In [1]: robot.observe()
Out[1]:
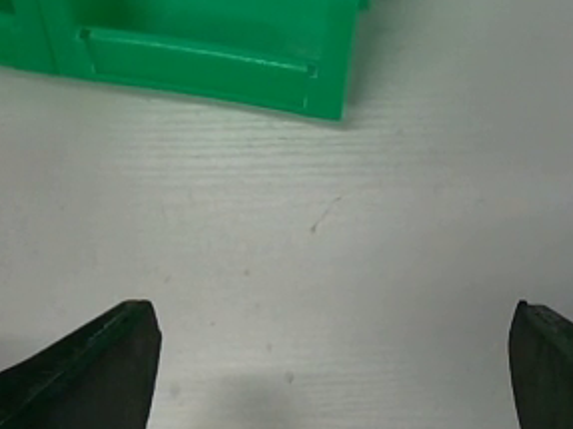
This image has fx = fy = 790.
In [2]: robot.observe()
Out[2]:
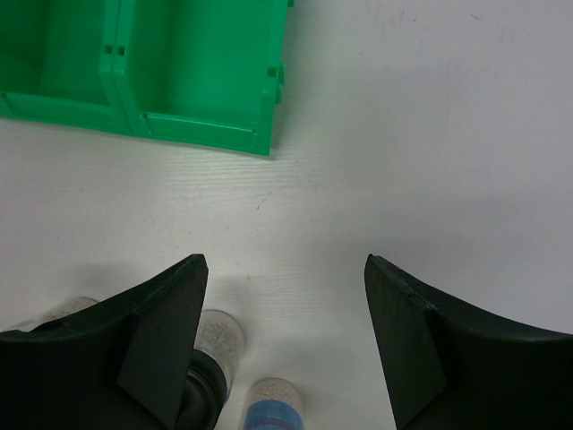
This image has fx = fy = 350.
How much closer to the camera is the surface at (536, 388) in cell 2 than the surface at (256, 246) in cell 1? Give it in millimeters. 307 mm.
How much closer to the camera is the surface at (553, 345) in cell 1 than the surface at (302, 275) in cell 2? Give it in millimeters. 223 mm.
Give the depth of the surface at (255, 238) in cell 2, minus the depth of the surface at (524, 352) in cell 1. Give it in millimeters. 203 mm.
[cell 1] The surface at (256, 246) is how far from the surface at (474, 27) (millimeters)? 137 mm.
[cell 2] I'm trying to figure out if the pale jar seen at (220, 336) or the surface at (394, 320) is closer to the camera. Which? The surface at (394, 320).
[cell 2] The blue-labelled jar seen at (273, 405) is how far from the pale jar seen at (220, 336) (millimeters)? 75 mm.
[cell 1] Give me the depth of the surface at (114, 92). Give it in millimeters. 362 mm.
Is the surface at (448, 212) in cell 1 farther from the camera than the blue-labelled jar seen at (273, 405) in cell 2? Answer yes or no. Yes.
